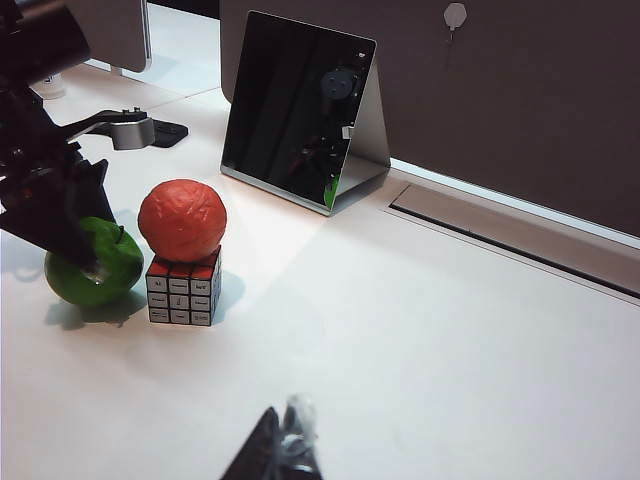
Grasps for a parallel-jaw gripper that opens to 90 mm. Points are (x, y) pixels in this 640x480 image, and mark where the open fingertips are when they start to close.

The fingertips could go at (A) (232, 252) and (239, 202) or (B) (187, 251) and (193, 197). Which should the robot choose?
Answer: B

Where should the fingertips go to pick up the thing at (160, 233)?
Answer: [[131, 215], [225, 235]]

